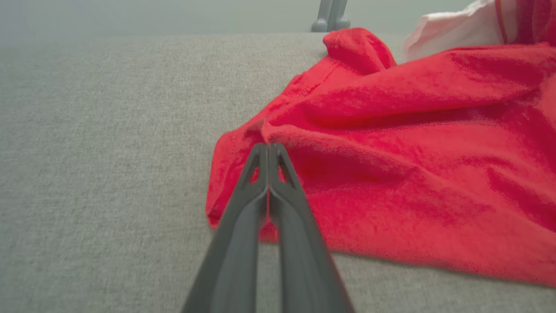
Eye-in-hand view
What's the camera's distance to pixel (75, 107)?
177 mm.
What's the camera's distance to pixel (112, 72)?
205 mm.
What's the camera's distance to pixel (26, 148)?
152 mm.
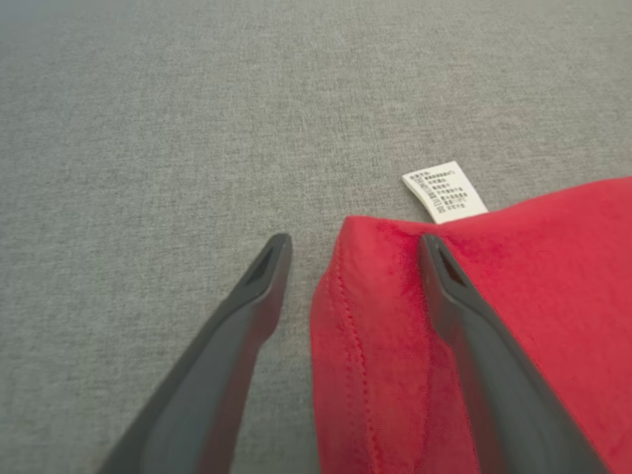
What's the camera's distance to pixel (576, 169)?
121 mm.
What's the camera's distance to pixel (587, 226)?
108 mm.
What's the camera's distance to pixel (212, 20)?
172 mm.
